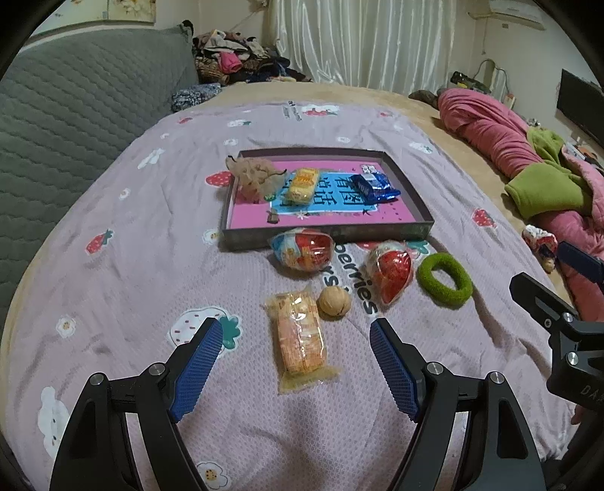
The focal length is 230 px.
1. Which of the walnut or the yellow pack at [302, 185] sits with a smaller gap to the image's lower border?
The walnut.
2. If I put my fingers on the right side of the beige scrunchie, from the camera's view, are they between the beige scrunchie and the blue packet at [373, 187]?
Yes.
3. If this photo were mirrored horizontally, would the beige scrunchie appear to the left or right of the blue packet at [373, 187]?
Right.
